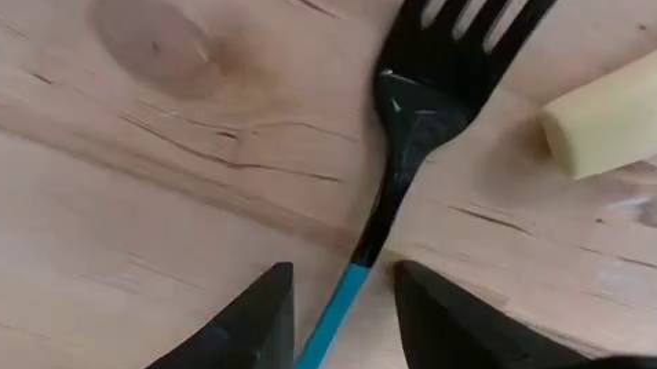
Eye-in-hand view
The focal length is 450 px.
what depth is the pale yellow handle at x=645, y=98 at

About 0.091 m

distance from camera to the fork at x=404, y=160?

About 0.099 m

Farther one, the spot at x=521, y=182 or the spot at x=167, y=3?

The spot at x=521, y=182

